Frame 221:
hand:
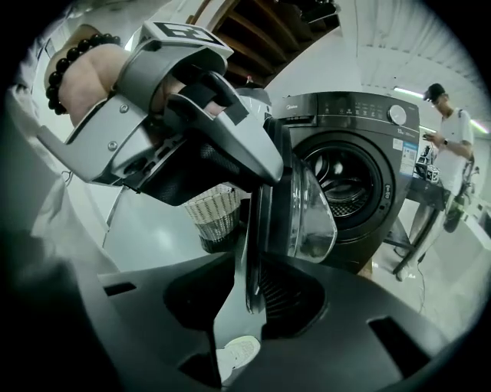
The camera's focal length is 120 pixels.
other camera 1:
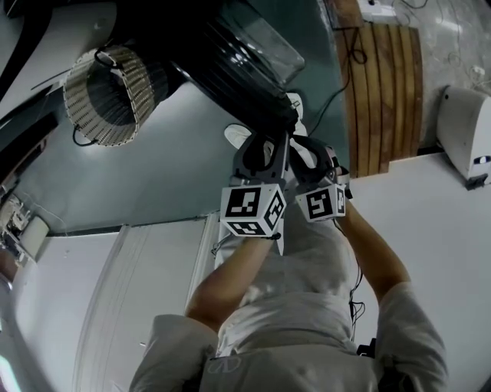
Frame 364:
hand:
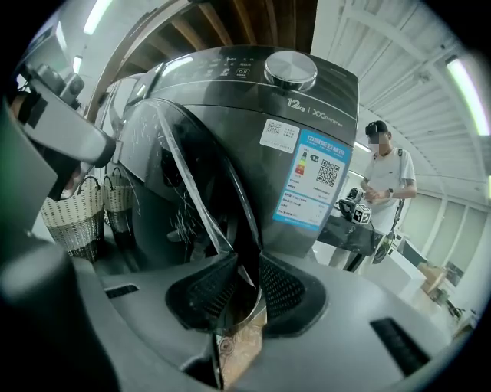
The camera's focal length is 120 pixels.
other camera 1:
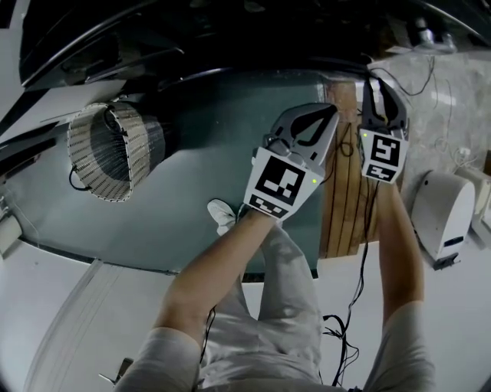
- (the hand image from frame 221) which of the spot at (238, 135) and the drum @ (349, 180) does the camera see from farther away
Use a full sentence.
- Seen from the camera, of the spot at (238, 135) and the drum @ (349, 180) the further one is the drum @ (349, 180).
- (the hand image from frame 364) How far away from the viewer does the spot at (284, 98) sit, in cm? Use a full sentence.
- The spot at (284, 98) has a depth from the camera of 11.1 centimetres.
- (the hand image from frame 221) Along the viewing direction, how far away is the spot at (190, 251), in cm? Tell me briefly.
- The depth of the spot at (190, 251) is 80.0 centimetres.
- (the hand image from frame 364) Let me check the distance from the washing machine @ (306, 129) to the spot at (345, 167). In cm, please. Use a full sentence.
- The straight-line distance between the washing machine @ (306, 129) and the spot at (345, 167) is 6.4 centimetres.
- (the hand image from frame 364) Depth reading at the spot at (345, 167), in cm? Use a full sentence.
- The picture puts the spot at (345, 167) at a depth of 11.2 centimetres.
